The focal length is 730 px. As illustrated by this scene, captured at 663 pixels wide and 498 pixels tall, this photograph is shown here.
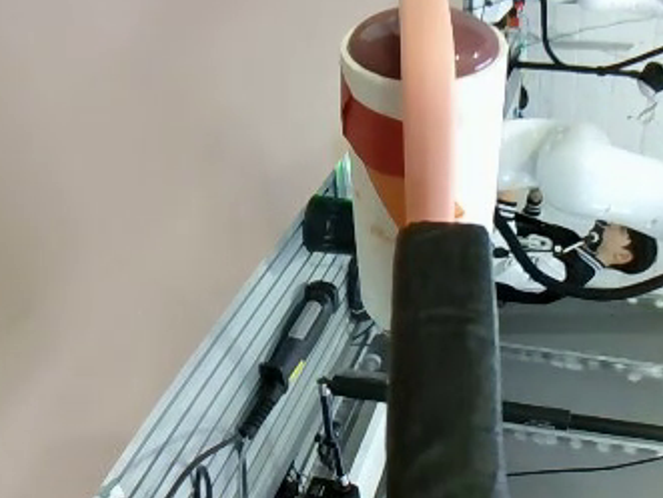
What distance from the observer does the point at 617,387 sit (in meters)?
3.724

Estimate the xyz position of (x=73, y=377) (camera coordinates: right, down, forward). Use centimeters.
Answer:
(-12.4, 5.9, 32.8)

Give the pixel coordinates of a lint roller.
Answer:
(427, 97)

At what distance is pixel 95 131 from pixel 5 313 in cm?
9.6

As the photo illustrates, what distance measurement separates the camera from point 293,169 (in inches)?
22.01

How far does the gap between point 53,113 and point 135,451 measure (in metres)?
0.404

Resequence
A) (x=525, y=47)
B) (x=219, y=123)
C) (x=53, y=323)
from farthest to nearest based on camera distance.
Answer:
1. (x=525, y=47)
2. (x=219, y=123)
3. (x=53, y=323)

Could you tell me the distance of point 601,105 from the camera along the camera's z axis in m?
3.778

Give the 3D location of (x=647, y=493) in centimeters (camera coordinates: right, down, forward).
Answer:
(152.3, 116.0, 312.2)

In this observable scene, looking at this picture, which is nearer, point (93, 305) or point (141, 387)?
point (93, 305)

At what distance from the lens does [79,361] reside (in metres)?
0.331

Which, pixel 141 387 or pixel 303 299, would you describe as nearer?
pixel 141 387

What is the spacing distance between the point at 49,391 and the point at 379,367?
2.988 ft

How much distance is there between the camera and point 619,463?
3.304m

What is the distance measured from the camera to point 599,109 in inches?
149.62

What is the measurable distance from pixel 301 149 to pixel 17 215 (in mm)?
315

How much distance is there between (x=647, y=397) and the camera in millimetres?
3627

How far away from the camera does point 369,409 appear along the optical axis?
112.5cm
